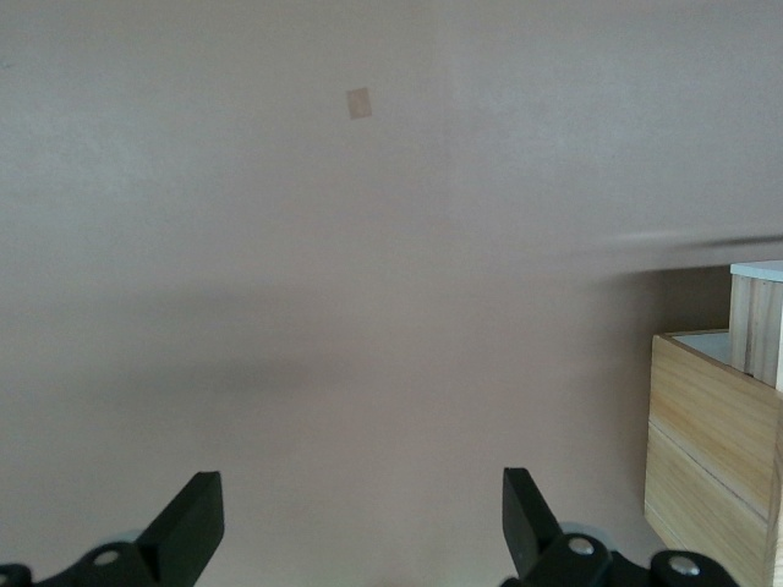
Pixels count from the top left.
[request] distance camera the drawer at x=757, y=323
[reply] 422mm
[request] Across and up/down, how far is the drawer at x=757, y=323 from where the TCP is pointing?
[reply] 335mm right and 17mm up
